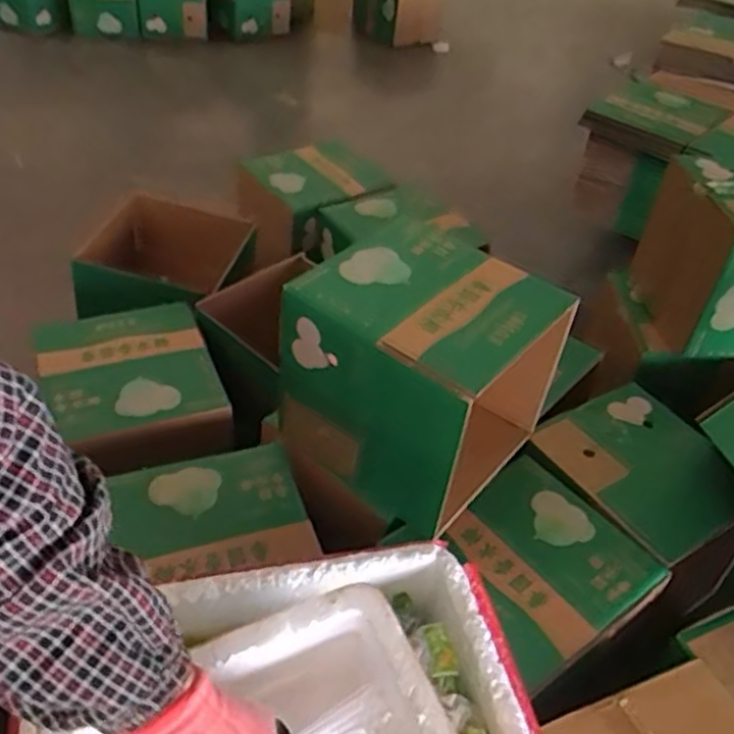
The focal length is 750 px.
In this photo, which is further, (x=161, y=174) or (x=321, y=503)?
(x=161, y=174)

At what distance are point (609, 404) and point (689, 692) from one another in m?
0.515

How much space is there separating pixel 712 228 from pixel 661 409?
0.317 metres

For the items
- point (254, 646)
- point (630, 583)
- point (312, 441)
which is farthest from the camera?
point (312, 441)

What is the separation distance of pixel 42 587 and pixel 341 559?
1.468 feet

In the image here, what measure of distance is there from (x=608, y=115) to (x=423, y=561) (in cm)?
151.9

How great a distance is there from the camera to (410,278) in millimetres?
993

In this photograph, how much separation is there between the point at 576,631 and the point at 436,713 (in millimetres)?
451

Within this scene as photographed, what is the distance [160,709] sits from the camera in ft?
1.448

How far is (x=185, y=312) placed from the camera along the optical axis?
52.68 inches

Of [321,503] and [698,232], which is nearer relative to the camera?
[321,503]

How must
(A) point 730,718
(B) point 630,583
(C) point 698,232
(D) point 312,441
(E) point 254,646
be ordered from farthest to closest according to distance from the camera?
1. (C) point 698,232
2. (D) point 312,441
3. (B) point 630,583
4. (A) point 730,718
5. (E) point 254,646

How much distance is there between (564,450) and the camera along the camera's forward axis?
1171mm

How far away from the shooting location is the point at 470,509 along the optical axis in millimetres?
1073

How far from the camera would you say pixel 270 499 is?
1025 millimetres

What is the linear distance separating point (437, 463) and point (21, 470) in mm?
631

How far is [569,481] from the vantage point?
1.115 meters

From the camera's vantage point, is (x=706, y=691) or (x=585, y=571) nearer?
(x=706, y=691)

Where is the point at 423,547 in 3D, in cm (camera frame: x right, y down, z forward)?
(6.1, 19.6, 81.3)

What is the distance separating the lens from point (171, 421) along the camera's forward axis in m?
1.159

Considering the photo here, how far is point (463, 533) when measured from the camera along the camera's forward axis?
1.035 metres

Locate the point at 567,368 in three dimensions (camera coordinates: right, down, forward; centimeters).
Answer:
(36.7, 0.3, 137.4)

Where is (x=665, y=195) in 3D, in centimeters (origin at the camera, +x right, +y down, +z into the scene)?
(55.0, -31.7, 138.3)
